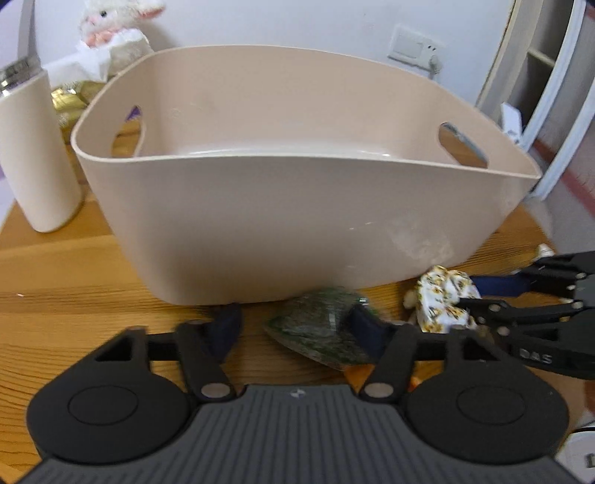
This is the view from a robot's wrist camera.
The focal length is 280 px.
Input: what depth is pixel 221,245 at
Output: 10.9 centimetres
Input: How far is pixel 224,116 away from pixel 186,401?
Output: 25.6 centimetres
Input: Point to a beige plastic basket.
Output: 297,231
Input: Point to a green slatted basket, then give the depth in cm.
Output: I can't answer that: there isn't a green slatted basket in the photo.
